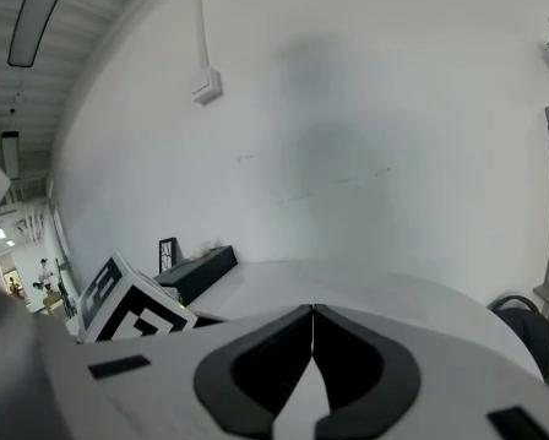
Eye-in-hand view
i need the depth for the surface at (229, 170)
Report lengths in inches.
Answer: 21.7in
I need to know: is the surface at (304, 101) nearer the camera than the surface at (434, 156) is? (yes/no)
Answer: no
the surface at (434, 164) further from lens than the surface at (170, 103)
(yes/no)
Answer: no
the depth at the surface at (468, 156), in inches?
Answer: 11.0in
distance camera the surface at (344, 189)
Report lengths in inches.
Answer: 16.9in
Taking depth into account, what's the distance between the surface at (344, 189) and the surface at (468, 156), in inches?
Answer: 13.0in
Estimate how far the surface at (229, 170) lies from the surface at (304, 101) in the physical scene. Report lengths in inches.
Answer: 11.5in
